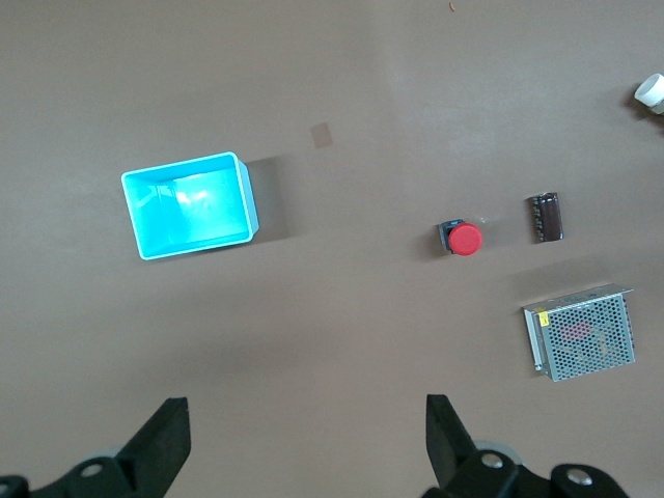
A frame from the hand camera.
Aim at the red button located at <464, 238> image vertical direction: up
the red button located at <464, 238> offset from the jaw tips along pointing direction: 31 cm
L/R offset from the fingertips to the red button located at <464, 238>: right: 16 cm
